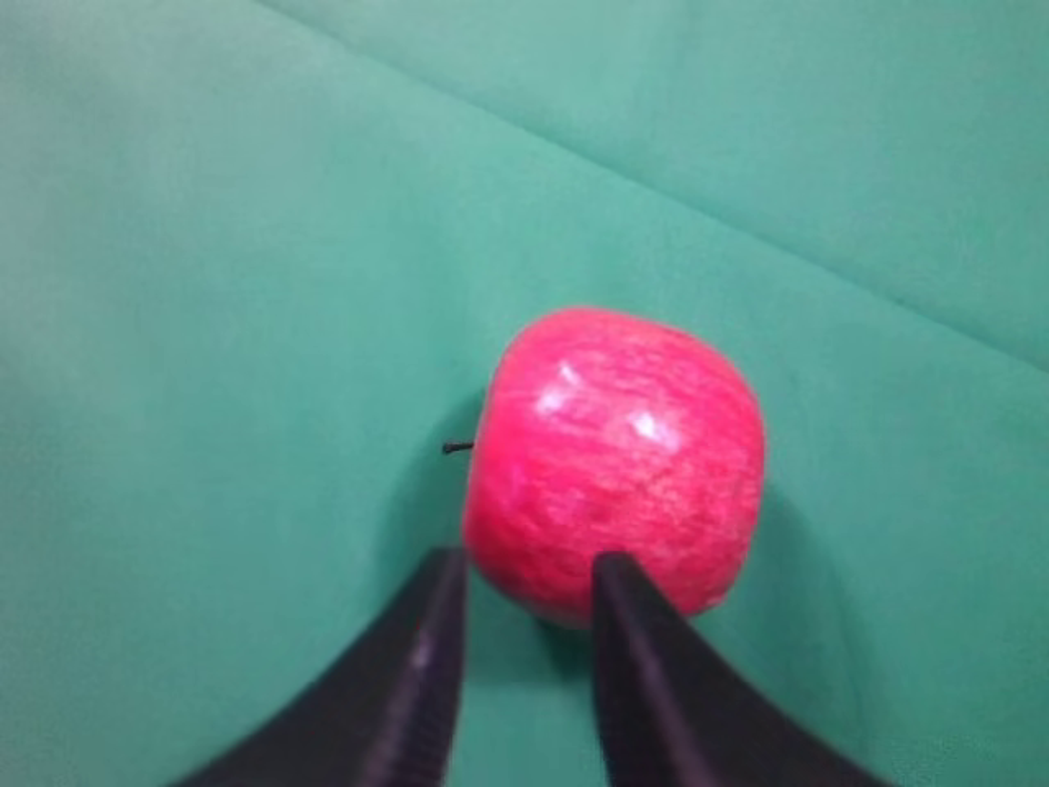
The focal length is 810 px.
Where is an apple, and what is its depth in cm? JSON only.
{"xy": [620, 438], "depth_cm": 17.1}
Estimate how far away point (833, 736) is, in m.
0.073
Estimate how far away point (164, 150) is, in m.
0.251
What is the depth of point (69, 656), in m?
0.238
